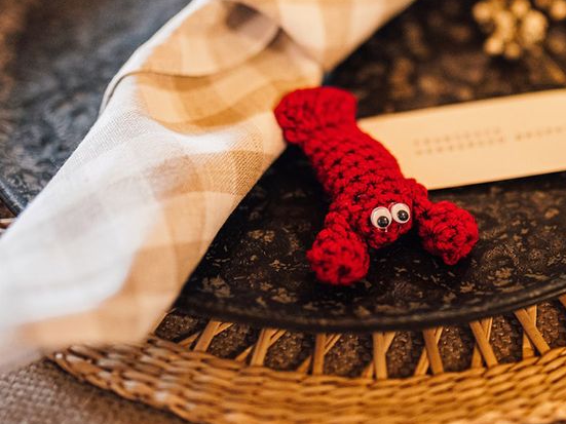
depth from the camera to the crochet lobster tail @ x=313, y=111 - 31.6 cm
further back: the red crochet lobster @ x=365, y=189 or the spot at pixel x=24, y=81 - The spot at pixel x=24, y=81
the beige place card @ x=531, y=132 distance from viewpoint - 33.9 cm
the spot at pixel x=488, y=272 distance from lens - 30.2 cm
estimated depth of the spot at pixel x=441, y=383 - 29.7 cm
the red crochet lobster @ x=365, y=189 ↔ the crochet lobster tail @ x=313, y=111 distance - 3.6 cm
